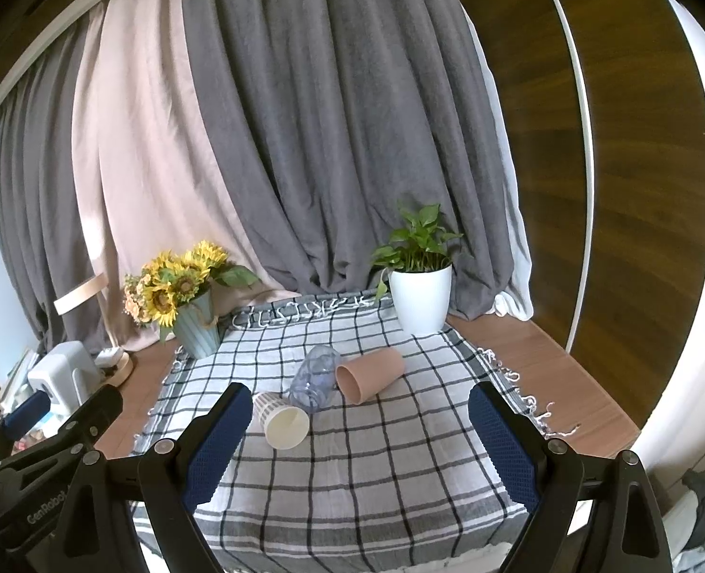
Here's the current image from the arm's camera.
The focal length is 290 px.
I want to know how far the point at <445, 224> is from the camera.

~655 mm.

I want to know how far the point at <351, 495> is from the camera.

~311 mm.

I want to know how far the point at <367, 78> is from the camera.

~568 mm.

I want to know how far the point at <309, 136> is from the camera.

~648 mm.

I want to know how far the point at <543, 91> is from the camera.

~390 mm.

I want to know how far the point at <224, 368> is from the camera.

~620 mm.

